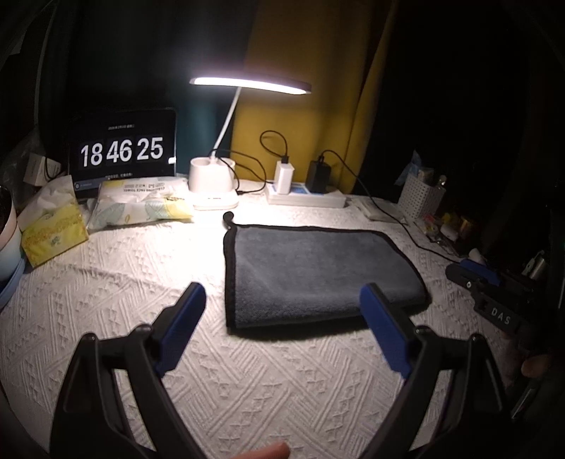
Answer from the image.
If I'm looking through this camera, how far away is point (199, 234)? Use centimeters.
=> 32.2 cm
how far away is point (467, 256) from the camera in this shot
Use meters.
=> 0.413 m
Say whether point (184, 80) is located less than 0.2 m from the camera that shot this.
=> nope
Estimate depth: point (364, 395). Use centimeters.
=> 16.0 cm
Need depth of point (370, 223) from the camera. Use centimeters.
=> 47.1 cm
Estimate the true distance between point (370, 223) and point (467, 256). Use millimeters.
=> 305 mm
